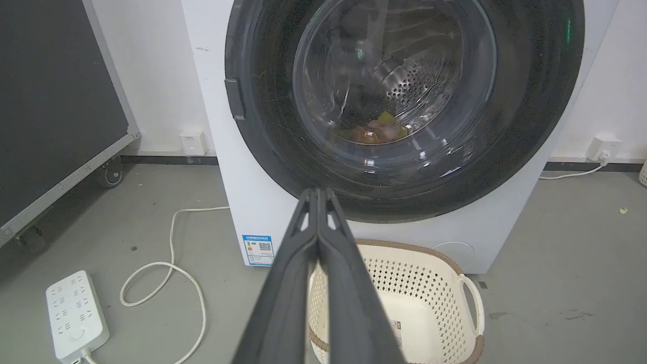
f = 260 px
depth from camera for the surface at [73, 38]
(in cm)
Around 77.8 cm.
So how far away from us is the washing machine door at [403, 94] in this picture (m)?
It's roughly 0.450 m from the lens.
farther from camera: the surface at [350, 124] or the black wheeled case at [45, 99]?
The black wheeled case at [45, 99], by depth.
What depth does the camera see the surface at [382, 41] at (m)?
Roughly 0.404 m from the viewpoint.
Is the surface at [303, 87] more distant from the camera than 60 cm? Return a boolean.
false
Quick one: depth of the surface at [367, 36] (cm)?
Roughly 40.1 cm.
